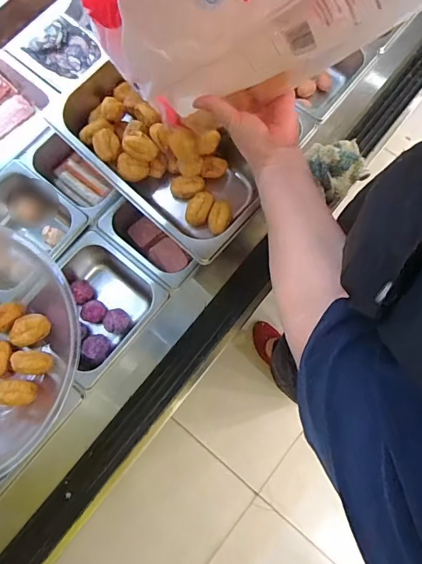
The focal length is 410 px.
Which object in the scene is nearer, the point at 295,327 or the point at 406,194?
the point at 406,194

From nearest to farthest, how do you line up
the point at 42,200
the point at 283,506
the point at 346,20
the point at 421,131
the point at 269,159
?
1. the point at 346,20
2. the point at 269,159
3. the point at 42,200
4. the point at 283,506
5. the point at 421,131

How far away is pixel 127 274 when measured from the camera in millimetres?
638

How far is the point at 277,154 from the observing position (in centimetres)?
44.2

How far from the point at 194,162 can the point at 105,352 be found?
0.983 ft

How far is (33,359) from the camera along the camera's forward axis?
0.52 m

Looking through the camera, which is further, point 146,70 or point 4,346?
point 4,346

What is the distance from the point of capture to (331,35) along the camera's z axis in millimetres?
366

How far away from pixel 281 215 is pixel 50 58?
582 millimetres

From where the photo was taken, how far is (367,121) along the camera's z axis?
647mm

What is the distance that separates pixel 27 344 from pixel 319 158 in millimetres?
469

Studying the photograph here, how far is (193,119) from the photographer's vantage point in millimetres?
470

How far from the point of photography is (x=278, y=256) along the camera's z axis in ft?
1.33

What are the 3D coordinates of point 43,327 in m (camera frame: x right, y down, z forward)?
(-0.219, 0.059, 0.536)

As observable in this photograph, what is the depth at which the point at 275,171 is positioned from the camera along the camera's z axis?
43.3 centimetres

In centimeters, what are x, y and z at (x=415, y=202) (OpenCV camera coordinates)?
(11.4, -4.5, 23.1)

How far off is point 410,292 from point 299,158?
0.901 ft

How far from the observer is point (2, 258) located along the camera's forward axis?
0.59 meters

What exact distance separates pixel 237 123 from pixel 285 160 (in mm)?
70

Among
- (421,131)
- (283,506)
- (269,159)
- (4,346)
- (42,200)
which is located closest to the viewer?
(269,159)

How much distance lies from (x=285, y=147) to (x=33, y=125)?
50.3 centimetres

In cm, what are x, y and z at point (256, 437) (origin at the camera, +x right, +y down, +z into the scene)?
(14.2, 48.2, 130.0)

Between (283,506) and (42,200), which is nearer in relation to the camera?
(42,200)
